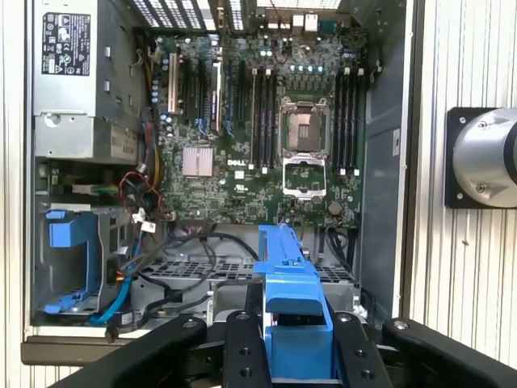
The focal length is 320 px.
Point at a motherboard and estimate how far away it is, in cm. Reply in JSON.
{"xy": [261, 111], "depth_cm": 48.5}
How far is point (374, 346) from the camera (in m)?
0.10
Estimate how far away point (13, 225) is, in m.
0.35
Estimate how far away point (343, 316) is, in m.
0.12
